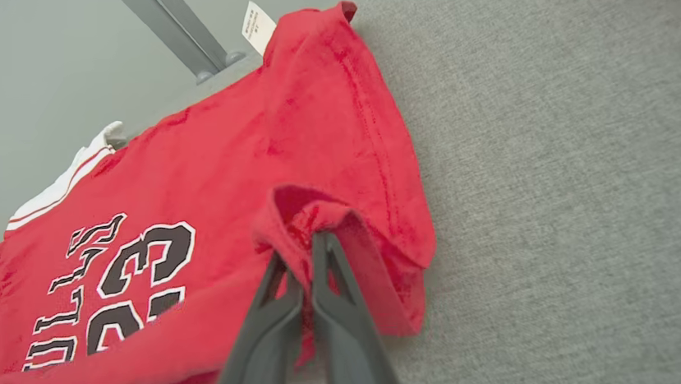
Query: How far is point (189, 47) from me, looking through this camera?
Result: 67.8cm
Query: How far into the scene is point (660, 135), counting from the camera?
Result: 15.8cm
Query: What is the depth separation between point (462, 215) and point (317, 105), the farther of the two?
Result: 4.8cm
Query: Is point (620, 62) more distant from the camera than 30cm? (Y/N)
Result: N
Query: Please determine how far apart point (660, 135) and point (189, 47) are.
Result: 67.8cm
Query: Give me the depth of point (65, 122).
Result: 73.1cm
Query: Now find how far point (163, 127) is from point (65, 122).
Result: 55.9cm
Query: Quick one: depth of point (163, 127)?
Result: 33.1cm
